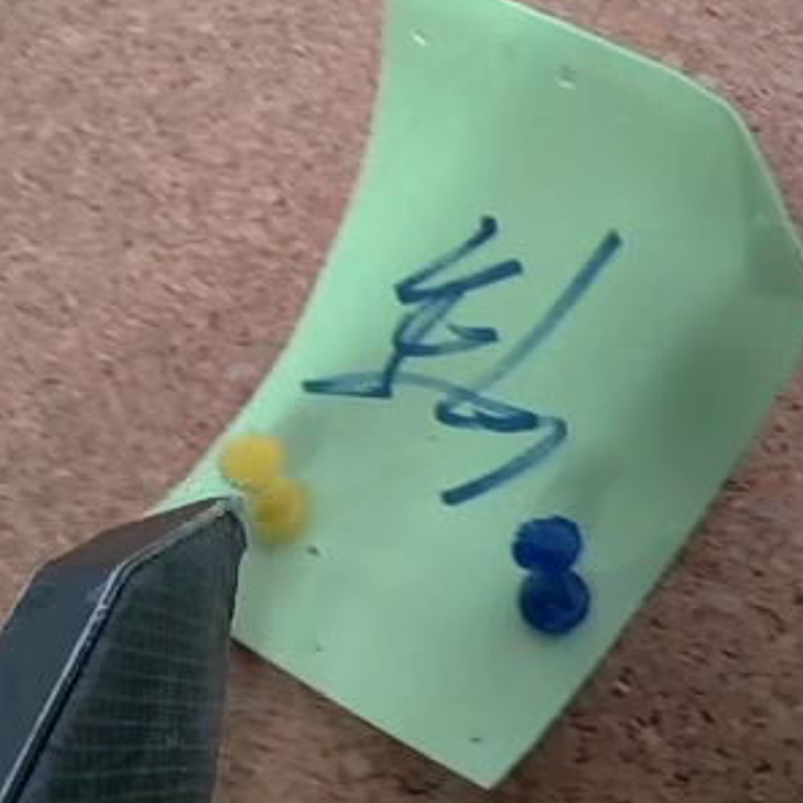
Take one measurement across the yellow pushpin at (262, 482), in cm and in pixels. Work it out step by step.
Real size ~ 1.2 cm
Edges: (239, 439), (293, 539)
Size in pixels = sqrt((293 - 239)**2 + (539 - 439)**2) = 114 px
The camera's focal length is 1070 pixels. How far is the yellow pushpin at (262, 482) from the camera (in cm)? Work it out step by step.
Depth = focal length * real size / size in pixels = 1070 * 1.2 / 114 = 11.3 cm
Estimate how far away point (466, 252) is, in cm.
13.1
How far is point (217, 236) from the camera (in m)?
0.14
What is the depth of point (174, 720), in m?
0.08
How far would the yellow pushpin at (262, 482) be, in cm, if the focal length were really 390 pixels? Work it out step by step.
Depth = focal length * real size / size in pixels = 390 * 1.2 / 114 = 4.1 cm
